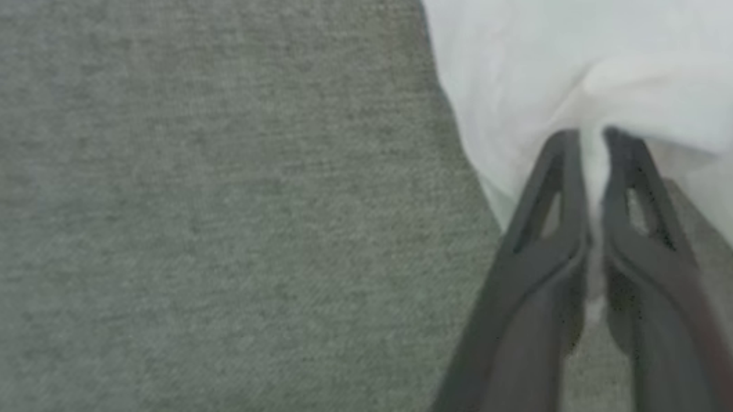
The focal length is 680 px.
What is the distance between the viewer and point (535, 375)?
0.067m

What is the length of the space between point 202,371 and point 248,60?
5.1 centimetres

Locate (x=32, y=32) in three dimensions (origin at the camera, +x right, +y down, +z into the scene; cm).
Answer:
(-4.7, -2.6, 11.0)

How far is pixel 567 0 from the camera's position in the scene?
100 millimetres

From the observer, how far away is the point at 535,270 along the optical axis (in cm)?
7.6

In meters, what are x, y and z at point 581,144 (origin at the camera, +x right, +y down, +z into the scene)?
(0.029, -0.008, 0.090)

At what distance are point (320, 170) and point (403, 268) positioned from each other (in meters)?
0.021

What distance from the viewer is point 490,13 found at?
0.331 feet

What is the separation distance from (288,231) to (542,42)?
5.1 centimetres

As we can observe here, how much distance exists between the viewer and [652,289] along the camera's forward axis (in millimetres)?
70

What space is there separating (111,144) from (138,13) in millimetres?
20

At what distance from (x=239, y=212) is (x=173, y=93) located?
0.068 ft

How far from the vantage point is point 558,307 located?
73mm

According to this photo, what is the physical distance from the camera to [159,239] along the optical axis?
118 mm

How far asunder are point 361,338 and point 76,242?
0.045m

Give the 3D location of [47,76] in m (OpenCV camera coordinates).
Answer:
(-0.045, -0.019, 0.111)

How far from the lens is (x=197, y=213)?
116mm

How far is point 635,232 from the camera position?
0.076m
